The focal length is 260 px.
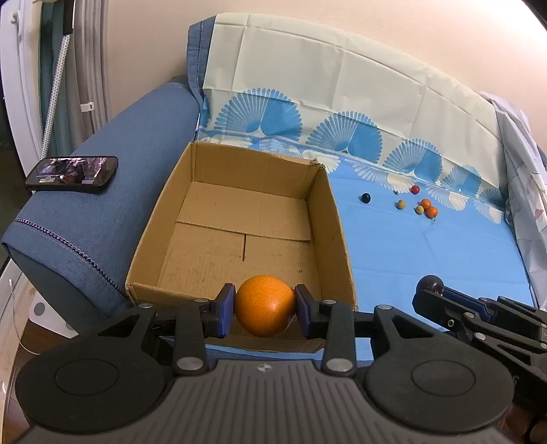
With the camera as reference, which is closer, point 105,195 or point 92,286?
point 92,286

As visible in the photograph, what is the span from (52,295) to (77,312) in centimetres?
4.6

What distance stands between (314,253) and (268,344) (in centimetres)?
20.4

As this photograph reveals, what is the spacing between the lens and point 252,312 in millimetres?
126

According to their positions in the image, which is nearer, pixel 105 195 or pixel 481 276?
pixel 105 195

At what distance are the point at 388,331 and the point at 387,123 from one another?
0.857m

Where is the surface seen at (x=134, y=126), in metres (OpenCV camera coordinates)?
(-0.274, -0.214, 0.448)

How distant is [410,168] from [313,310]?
93.1 cm

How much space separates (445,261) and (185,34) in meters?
1.126

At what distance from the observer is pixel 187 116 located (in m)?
0.604

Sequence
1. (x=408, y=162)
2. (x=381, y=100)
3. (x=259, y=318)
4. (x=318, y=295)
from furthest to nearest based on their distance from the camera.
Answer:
(x=408, y=162)
(x=381, y=100)
(x=318, y=295)
(x=259, y=318)

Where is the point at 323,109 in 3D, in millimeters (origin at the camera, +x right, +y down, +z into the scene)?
(177, -375, 718)

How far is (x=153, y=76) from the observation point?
31.64 inches

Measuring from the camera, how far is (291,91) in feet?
2.258

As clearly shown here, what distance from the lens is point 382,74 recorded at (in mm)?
646

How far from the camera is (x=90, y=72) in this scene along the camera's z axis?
0.635 meters

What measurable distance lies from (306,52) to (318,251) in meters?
0.590

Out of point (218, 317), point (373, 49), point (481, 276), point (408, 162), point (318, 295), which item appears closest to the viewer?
point (218, 317)

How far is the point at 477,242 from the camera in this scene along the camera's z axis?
65.4 cm

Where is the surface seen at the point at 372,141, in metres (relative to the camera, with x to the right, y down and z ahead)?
(0.360, -0.298, 0.780)

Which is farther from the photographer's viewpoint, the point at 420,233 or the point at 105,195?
the point at 420,233

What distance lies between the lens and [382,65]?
2.062ft

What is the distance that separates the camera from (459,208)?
2.543 ft
